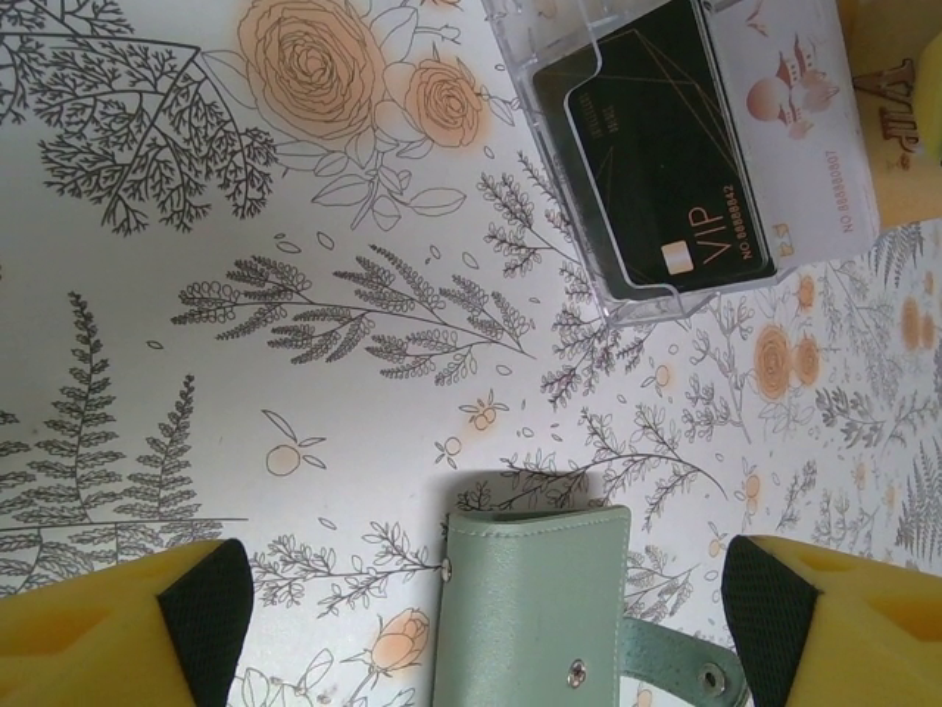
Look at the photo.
Operator: How far away from the fingertips is the dark VIP card at [655, 140]?
(1) 24 cm
(2) 14 cm
Robot: (2) 14 cm
Operator: How far to the side of the end effector does the pale pink card at [802, 133] lie?
(1) 9 cm to the left
(2) 9 cm to the right
Robot: (2) 9 cm to the right
Operator: How far ahead along the tool axis is the pale pink card at [802, 133] from the TCP?
(1) 15 cm
(2) 10 cm
Robot: (2) 10 cm
Operator: whats the distance gripper tips -> the card holder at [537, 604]
(1) 9 cm
(2) 4 cm
Robot: (1) 9 cm
Operator: To aim the TCP right at the pale pink card at [802, 133], is that up or down in the image?
(1) up
(2) down
Robot: (1) up
